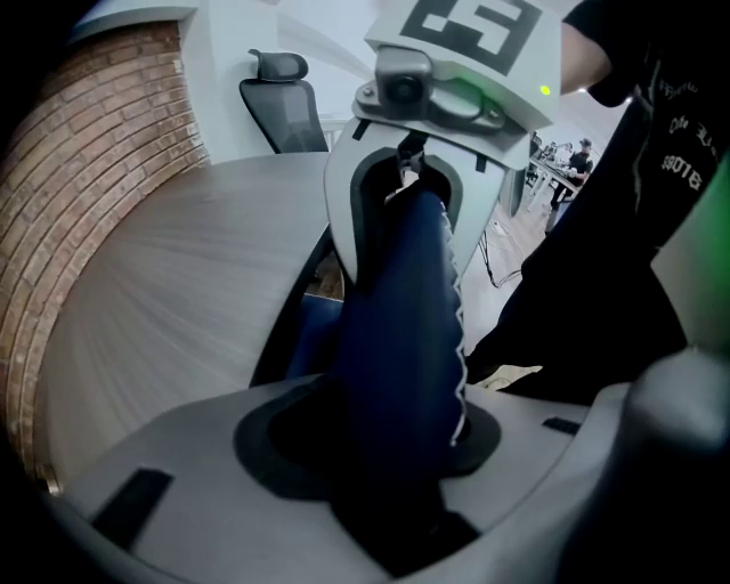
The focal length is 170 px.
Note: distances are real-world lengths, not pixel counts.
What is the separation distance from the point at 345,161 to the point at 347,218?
0.04 m

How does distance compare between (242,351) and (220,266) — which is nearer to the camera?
(242,351)

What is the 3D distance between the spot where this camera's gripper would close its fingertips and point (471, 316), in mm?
1172

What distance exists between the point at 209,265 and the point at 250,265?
5.3 cm

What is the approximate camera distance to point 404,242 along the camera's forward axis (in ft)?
0.36

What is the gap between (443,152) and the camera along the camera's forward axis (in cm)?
8.0

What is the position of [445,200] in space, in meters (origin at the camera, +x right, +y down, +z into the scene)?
(0.052, -0.060, 0.096)

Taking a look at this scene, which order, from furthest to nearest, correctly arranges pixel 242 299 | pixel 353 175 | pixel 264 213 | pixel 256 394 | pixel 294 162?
pixel 294 162, pixel 264 213, pixel 242 299, pixel 353 175, pixel 256 394

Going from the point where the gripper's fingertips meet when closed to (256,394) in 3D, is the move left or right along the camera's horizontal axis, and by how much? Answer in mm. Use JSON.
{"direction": "left", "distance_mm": 63}

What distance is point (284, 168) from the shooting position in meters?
0.27

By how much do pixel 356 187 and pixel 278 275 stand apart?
0.09 m

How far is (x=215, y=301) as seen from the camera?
119 mm

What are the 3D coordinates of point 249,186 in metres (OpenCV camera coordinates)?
(-0.199, -0.184, 0.234)

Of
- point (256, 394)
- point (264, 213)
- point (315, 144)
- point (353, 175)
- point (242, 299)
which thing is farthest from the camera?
point (315, 144)

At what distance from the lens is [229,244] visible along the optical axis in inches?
6.11

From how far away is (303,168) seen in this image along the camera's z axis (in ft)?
0.89

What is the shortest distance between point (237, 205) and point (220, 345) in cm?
20.6

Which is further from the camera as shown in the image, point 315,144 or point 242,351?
point 315,144

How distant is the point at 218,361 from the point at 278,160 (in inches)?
16.50

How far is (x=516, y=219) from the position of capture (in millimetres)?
1590

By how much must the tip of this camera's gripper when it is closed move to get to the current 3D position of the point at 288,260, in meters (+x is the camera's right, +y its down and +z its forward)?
(-0.077, -0.083, 0.035)

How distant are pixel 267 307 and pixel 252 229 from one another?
0.11 meters

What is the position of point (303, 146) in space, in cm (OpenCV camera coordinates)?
(-27.9, -67.6, 62.0)

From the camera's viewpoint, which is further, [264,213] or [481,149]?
[264,213]

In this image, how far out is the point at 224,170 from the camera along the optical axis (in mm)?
300

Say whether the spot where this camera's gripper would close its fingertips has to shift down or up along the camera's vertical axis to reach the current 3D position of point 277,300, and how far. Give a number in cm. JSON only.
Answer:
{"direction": "up", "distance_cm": 4.8}

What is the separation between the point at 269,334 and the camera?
0.358 feet
